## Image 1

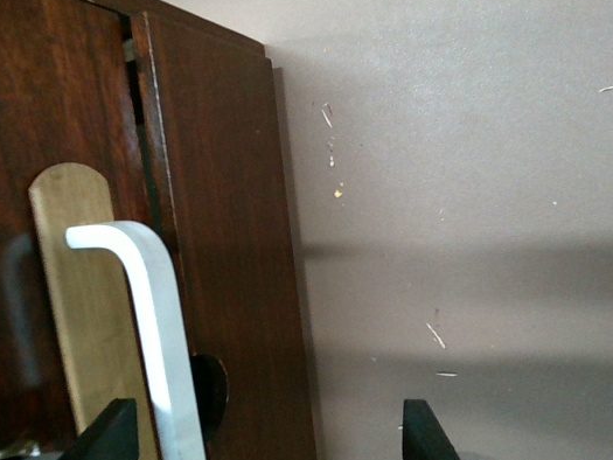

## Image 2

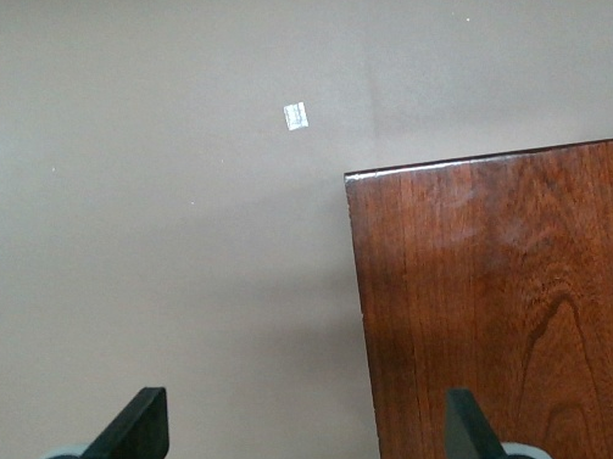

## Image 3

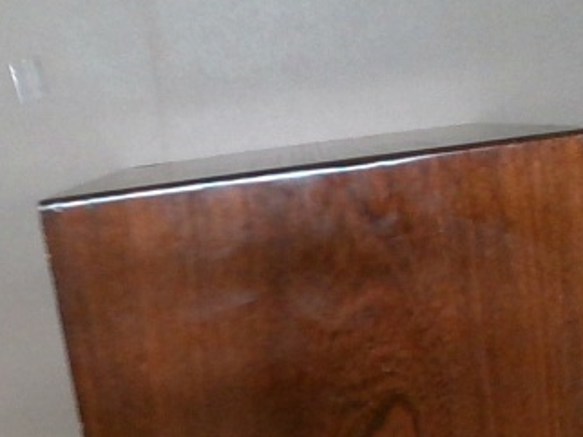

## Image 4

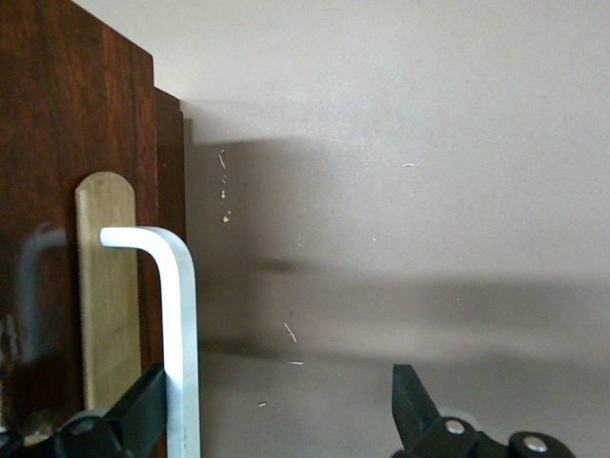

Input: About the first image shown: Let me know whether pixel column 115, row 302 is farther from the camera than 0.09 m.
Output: Yep
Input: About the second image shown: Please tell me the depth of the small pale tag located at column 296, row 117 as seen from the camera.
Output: 0.563 m.
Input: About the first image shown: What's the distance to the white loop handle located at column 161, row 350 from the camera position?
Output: Approximately 0.138 m.
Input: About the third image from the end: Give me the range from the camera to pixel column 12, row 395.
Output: Approximately 0.653 m.
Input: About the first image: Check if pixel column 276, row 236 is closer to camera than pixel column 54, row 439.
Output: Nope
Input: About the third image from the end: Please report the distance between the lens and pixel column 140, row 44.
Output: It's about 0.574 m away.
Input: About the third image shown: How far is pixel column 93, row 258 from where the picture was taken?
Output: Pixel column 93, row 258 sits about 0.324 m away.
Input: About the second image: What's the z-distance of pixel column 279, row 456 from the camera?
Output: Its depth is about 0.620 m.
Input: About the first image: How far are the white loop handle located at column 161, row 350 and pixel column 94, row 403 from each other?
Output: It's about 0.033 m.
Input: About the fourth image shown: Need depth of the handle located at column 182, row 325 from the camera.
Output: About 0.137 m.
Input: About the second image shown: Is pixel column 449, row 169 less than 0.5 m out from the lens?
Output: Yep
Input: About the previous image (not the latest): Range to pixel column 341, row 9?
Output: Roughly 0.516 m from the viewpoint.
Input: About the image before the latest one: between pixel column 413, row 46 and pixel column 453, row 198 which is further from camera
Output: The more distant is pixel column 413, row 46.
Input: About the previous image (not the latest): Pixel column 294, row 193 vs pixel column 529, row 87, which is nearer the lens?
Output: It's pixel column 294, row 193.
